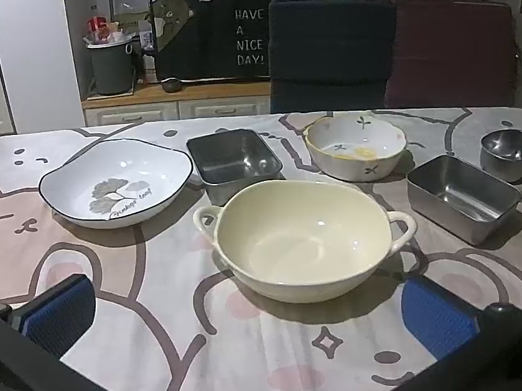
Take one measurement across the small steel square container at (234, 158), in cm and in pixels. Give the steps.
Physical span ≈ 10.8 cm
Edge pixels: (200, 175), (268, 146)
Span in pixels = √((268 - 200)² + (175 - 146)²) = 74 px
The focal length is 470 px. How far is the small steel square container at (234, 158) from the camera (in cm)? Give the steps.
Distance = focal length × physical span / span in pixels = 470 × 10.8 / 74 = 68.6 cm
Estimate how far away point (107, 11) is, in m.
2.474
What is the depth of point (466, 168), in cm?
57.3
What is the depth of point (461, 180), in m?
0.581
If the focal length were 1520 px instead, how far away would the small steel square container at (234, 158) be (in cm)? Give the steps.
Distance = focal length × physical span / span in pixels = 1520 × 10.8 / 74 = 221.8 cm
